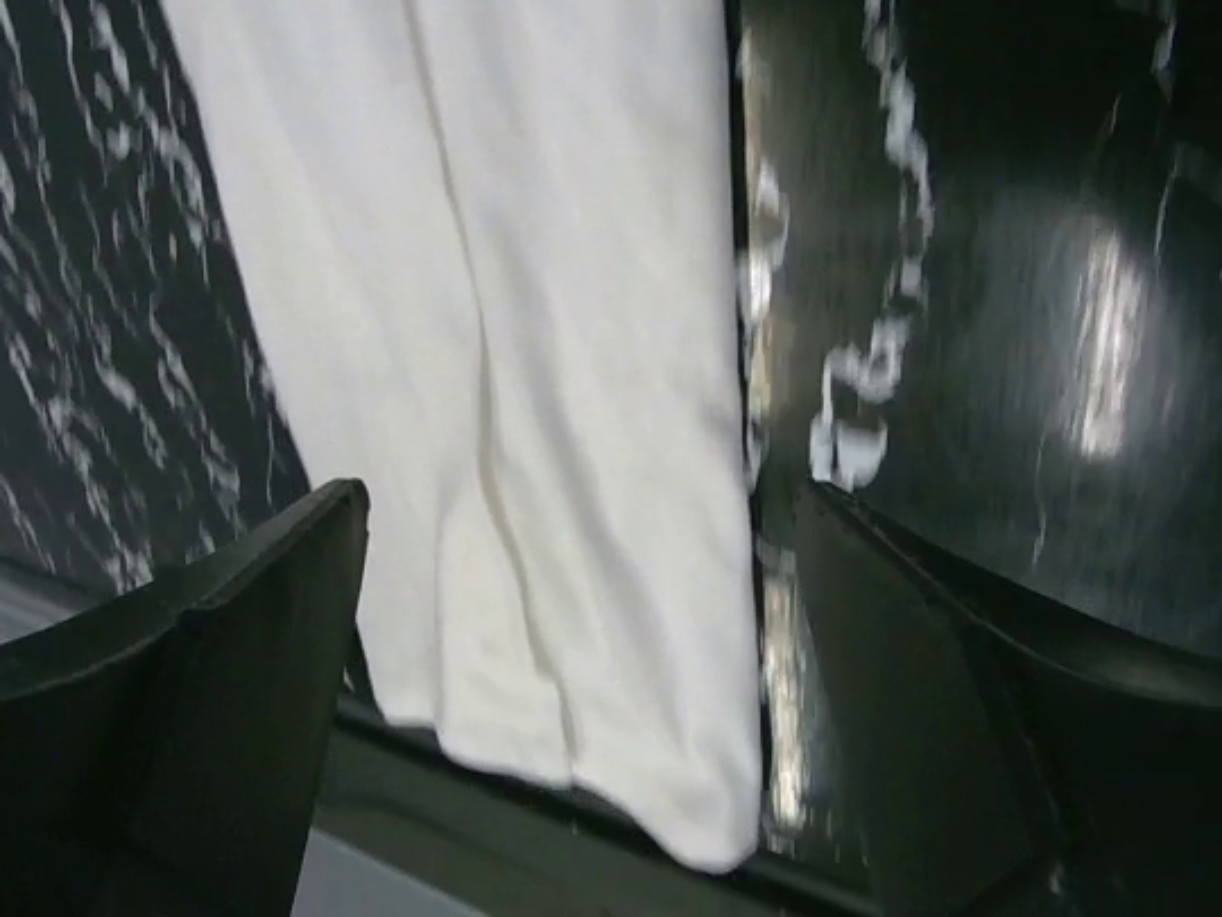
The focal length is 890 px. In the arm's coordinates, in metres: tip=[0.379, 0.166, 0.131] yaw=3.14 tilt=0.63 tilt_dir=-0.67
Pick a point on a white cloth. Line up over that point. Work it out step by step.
White cloth: pixel (451, 44)
Where the gripper would land: (809, 259)
Error right in the picture ≈ -0.111 m
Error up in the picture ≈ 0.051 m
Picture right, in the arm's axes = (cos(yaw), sin(yaw)) = (cos(3.14), sin(3.14)) = (-1.000, 0.002)
Picture up, in the arm's axes = (-sin(yaw), cos(yaw)) = (-0.002, -1.000)
Move = error right × picture right + error up × picture up = -0.111 × (-1.000, 0.002) + 0.051 × (-0.002, -1.000) = (0.111, -0.051) m
Target = tip + move = (0.379, 0.166) + (0.111, -0.051) = (0.490, 0.115) m
Length of the move = √(0.111² + (-0.051)²) = 0.122 m
Lined up already (within 0.02 m)? 0.122 ≥ 0.02, so no
